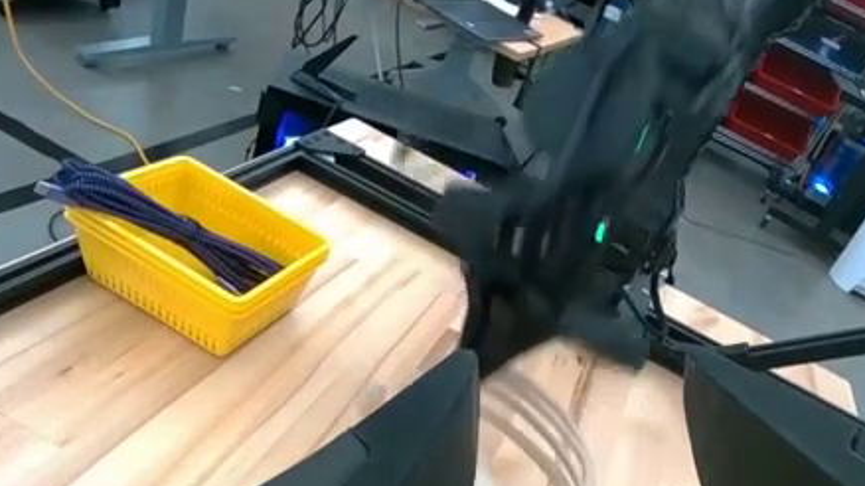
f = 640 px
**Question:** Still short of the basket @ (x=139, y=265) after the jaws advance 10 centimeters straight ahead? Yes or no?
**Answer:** yes

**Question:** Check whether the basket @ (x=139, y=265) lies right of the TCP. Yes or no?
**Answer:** no

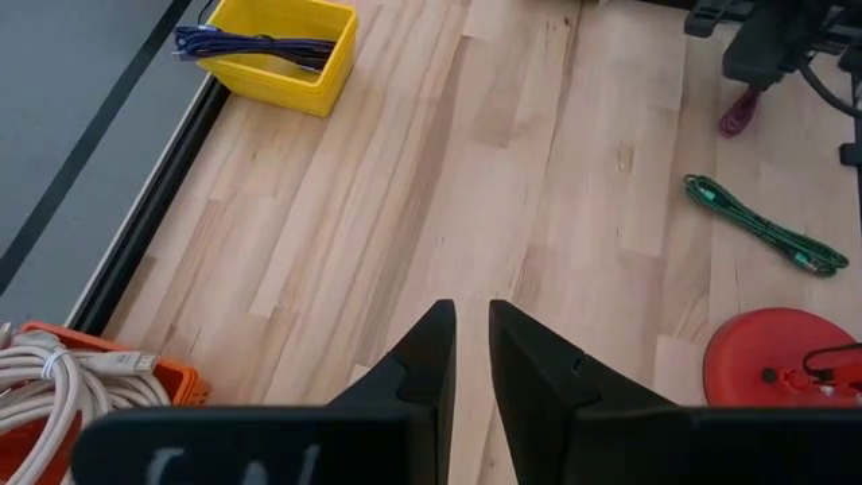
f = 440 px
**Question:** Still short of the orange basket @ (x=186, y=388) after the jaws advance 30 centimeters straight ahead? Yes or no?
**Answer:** no

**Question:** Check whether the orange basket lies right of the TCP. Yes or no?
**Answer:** no

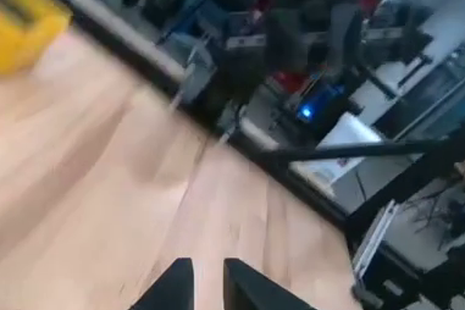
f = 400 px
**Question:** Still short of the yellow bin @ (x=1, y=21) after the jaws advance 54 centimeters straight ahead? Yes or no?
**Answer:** no

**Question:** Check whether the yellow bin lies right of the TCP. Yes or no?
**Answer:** no

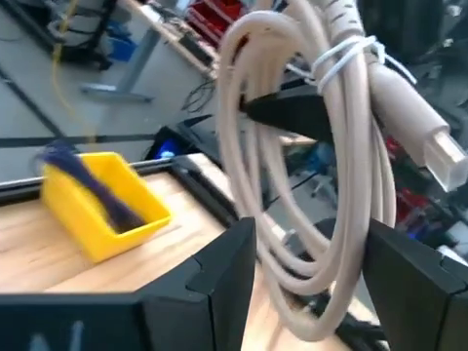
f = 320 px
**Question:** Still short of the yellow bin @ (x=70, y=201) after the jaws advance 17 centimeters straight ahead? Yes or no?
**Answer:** yes

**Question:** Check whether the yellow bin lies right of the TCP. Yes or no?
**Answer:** no

